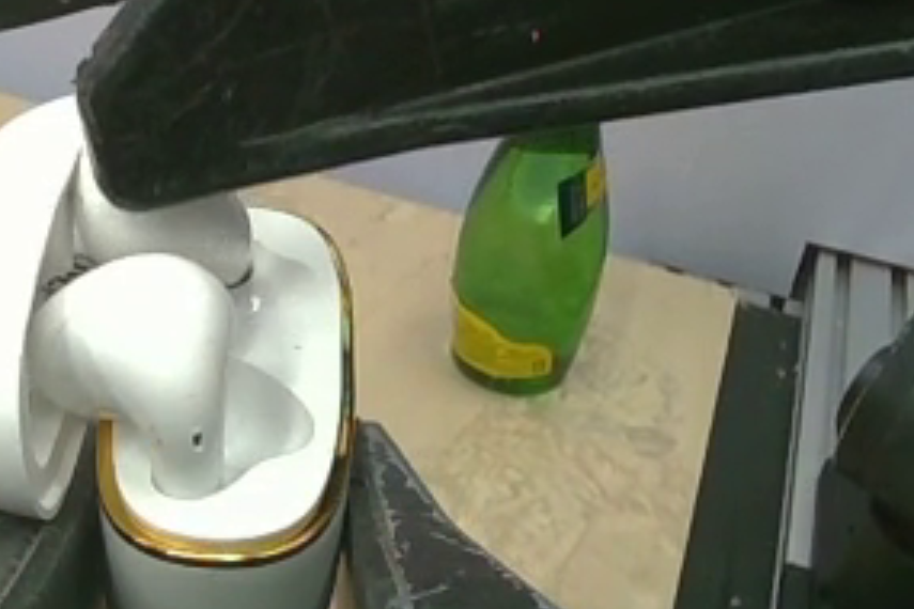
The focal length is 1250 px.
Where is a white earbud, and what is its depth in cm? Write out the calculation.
Location: (133, 338)
Endpoints: (28, 366), (224, 378)
Size in pixels = √((224 - 28)² + (378 - 366)²) = 196 px
Actual size ≈ 1.6 cm
Depth = focal length · actual size / size in pixels = 1250 · 1.6 / 196 = 10.2 cm
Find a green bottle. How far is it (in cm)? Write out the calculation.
Location: (530, 241)
Endpoints: (457, 259), (604, 259)
Size in pixels = 604 - 457 = 147 px
Actual size ≈ 6.7 cm
Depth = focal length · actual size / size in pixels = 1250 · 6.7 / 147 = 57.0 cm
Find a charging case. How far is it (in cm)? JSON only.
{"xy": [226, 572], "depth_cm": 10.3}
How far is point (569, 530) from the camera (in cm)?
52.9
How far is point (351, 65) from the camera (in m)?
0.109
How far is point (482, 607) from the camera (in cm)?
8.8
